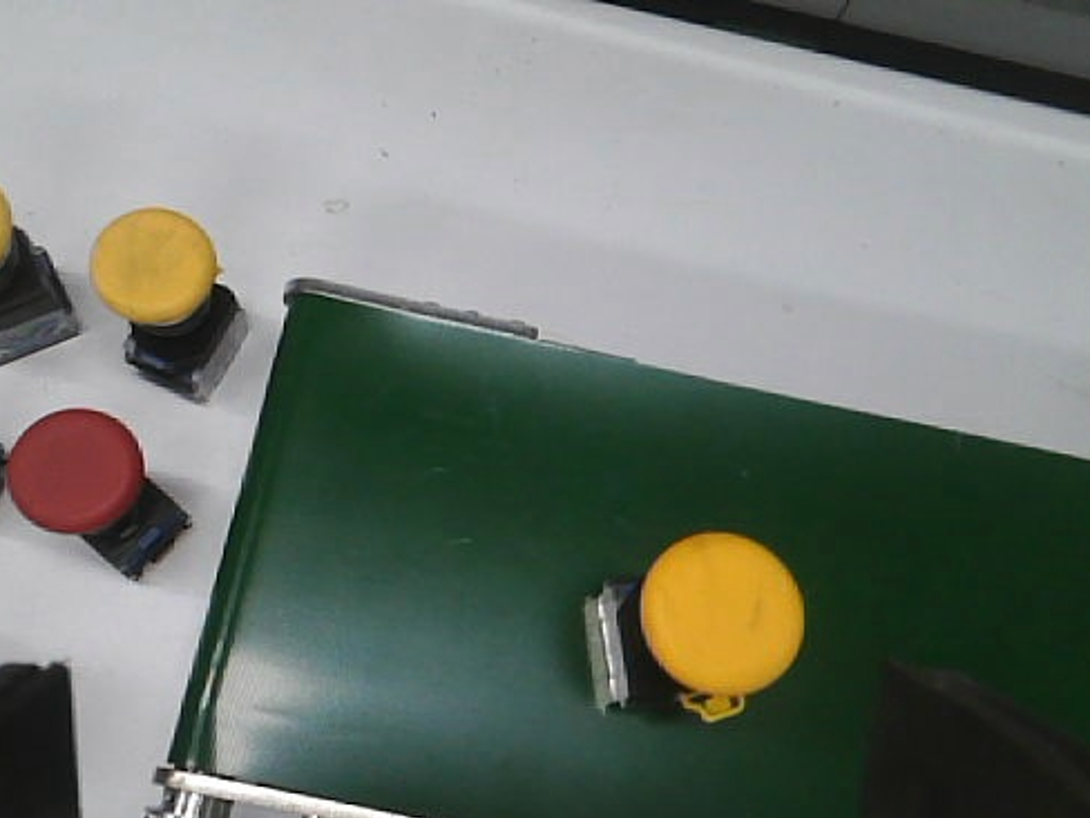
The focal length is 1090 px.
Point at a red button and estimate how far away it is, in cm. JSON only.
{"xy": [72, 468], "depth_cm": 31.8}
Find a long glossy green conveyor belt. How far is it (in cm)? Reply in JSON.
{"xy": [450, 481], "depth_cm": 33.4}
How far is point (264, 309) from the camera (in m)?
0.414
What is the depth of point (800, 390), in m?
0.423
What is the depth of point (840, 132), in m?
0.455
